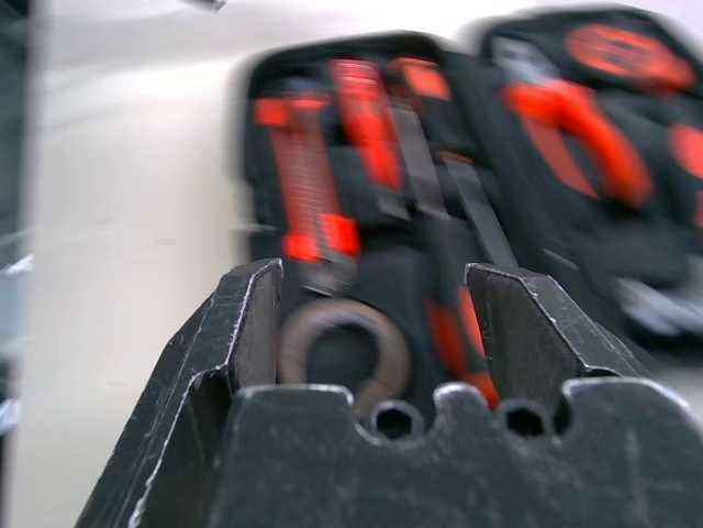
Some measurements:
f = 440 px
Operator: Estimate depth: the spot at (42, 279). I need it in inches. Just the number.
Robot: 9.2
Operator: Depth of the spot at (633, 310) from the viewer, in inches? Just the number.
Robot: 7.8
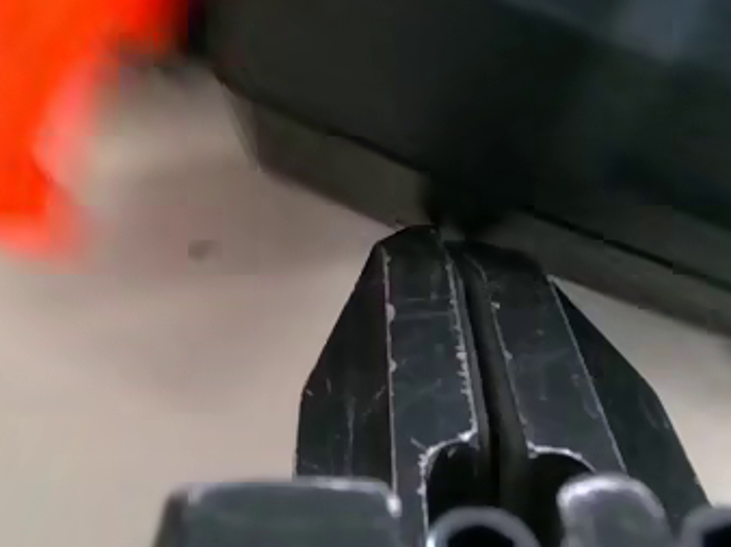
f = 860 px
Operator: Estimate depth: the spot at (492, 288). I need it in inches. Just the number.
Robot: 3.1
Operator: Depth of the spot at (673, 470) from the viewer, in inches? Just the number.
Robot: 2.4
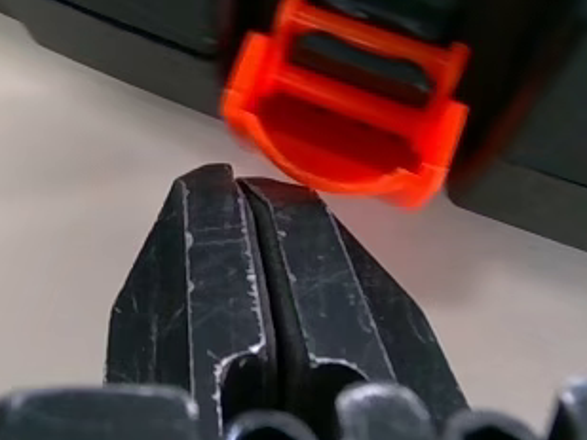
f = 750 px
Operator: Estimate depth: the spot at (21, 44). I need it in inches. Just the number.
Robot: 5.1
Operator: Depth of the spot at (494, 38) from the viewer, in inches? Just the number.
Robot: 3.7
